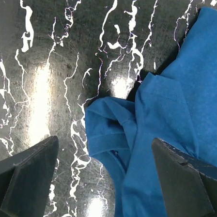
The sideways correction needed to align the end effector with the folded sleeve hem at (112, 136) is 7 mm to the right.
